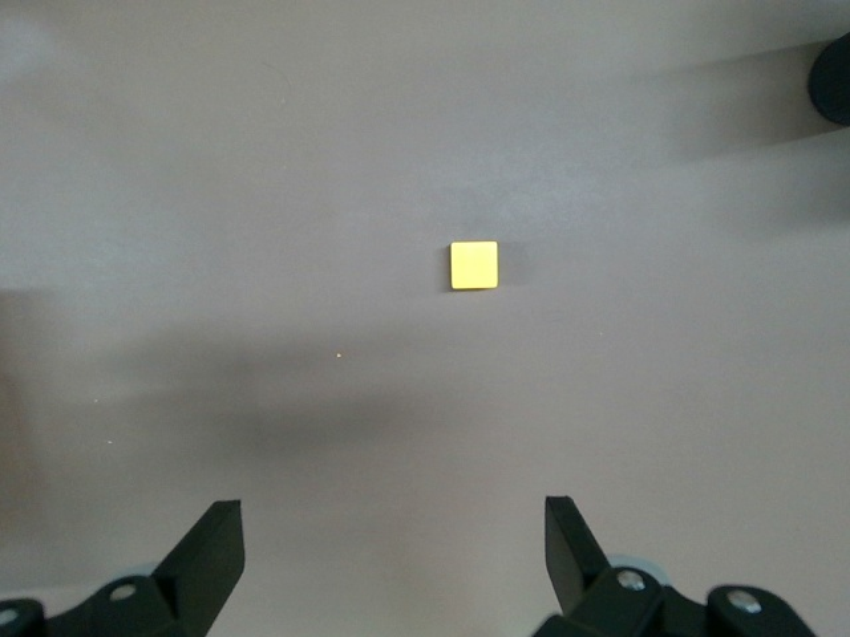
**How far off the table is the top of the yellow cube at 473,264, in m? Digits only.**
0.041

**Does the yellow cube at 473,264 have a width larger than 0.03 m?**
yes

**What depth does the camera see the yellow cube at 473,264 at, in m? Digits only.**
0.559

